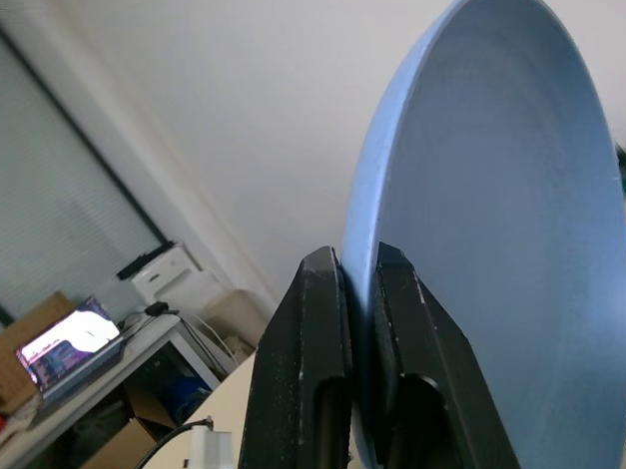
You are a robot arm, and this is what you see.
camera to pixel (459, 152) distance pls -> Maybe 13.9 cm.
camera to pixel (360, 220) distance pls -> Maybe 7.8 cm.
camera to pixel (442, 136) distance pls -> Maybe 13.0 cm.
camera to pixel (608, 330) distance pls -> Maybe 19.0 cm.
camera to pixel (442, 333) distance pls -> Maybe 6.6 cm.
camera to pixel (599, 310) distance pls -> Maybe 19.3 cm.
